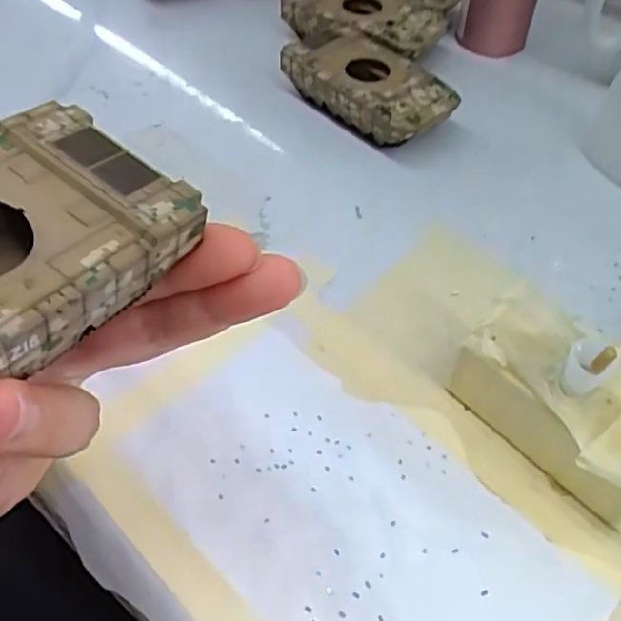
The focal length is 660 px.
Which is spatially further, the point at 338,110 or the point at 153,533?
the point at 338,110

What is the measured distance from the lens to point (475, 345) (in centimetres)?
23.2

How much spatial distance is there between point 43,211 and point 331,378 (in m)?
0.142

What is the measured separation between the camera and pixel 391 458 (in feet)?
0.782

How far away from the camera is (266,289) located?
15.8 centimetres

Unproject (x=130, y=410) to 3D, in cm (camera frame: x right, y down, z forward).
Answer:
(-6.8, 3.8, 25.0)

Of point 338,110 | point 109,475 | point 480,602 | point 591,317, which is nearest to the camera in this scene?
point 480,602

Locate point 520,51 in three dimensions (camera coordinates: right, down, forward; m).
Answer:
(0.135, -0.167, 0.423)

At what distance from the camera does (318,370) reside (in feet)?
0.847

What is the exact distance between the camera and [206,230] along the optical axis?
158 millimetres

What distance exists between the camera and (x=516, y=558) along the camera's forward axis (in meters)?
0.216

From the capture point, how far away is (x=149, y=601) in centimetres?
21.2

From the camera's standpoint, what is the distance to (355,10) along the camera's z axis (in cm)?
40.9

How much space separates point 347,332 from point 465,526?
3.56 inches

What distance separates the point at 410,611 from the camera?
0.205 metres

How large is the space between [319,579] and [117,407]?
0.326ft

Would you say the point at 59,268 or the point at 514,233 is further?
the point at 514,233

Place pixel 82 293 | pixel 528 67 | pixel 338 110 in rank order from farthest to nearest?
pixel 528 67, pixel 338 110, pixel 82 293

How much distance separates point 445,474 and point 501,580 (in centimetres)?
3.9

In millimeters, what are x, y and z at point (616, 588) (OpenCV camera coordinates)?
(99, 90, 212)

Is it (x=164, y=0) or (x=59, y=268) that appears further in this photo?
(x=164, y=0)

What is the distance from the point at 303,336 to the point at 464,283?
3.05 inches

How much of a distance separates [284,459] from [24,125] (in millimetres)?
142
